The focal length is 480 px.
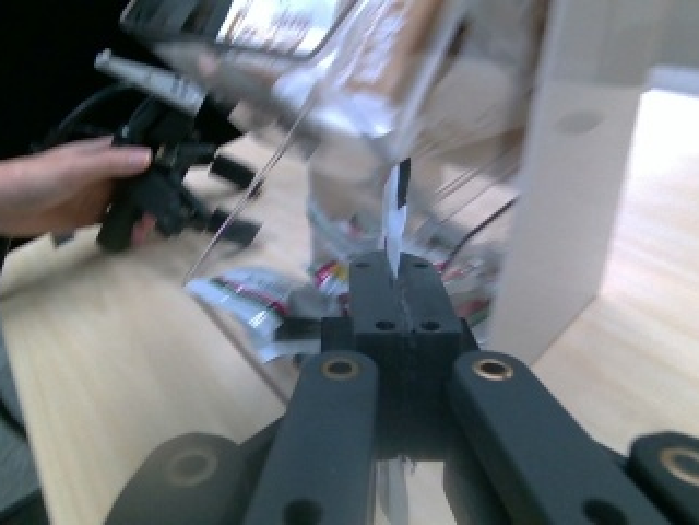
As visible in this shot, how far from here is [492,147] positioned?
174 mm

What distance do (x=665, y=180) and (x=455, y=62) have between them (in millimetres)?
312

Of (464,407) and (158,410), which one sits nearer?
(464,407)

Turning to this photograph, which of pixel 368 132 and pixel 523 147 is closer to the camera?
pixel 368 132

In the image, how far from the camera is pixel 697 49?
4.395 ft

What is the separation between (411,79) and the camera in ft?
0.422

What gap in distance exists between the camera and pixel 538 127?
163 millimetres

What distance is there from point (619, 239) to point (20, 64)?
3.598ft

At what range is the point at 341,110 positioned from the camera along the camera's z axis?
0.451 ft

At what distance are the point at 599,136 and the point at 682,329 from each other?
13.7cm

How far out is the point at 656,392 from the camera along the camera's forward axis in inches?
9.42

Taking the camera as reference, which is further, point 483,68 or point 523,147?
point 523,147

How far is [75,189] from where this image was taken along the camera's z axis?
1.161 feet

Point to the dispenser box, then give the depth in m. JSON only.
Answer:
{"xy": [571, 184], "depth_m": 0.200}

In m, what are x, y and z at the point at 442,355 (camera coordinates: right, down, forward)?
(0.016, 0.016, 0.081)

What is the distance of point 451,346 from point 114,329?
33.2cm

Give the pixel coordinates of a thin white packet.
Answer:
(394, 224)

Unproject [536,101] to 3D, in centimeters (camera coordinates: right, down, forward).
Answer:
(6.3, -5.4, 16.0)

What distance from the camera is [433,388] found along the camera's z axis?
8.2 cm
